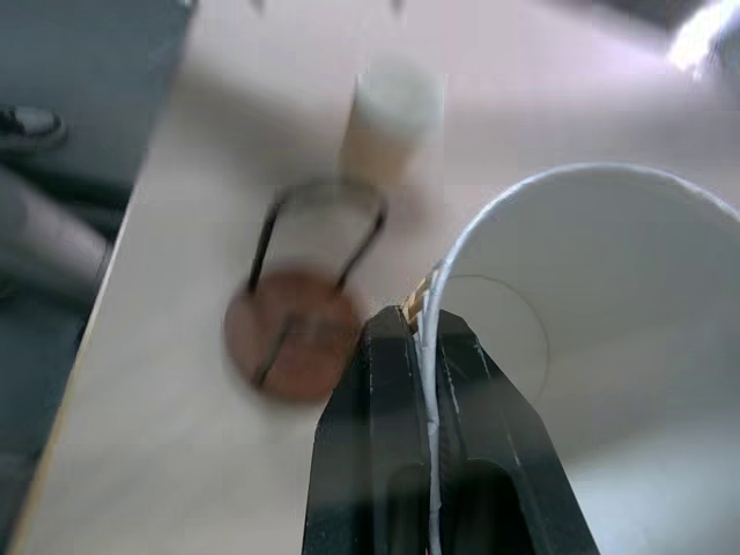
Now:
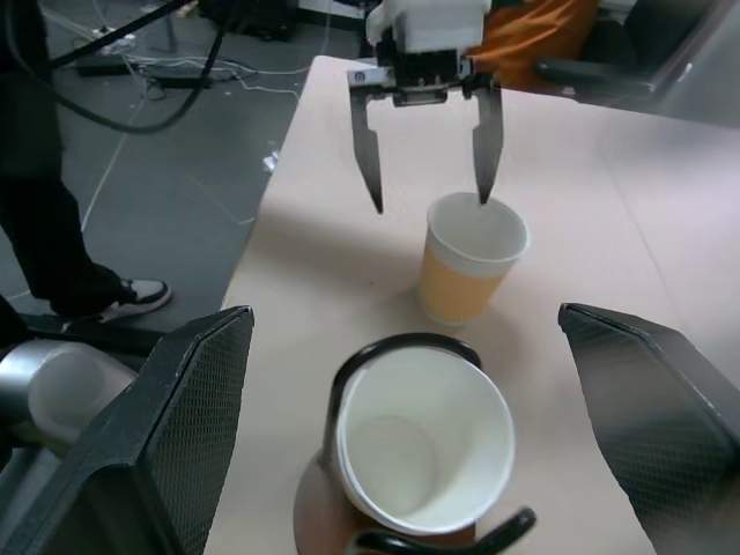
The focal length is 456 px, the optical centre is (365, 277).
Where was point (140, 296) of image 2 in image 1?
[28, 129]
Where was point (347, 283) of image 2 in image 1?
[272, 145]
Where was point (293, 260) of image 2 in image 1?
[220, 116]
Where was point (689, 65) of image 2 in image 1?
out of view
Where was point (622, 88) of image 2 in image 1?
out of view
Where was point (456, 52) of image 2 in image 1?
out of view
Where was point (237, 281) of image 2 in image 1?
[165, 130]
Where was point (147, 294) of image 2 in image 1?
[35, 127]
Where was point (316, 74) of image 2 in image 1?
out of view
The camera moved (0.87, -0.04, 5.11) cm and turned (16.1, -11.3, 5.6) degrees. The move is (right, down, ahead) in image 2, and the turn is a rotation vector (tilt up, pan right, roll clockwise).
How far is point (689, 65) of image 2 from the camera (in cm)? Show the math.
Match in image 1: out of view, so can't triangulate
Estimated depth ≈ 89.7 cm
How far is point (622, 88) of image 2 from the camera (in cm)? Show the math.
Match in image 1: out of view, so can't triangulate
Estimated depth ≈ 92.3 cm
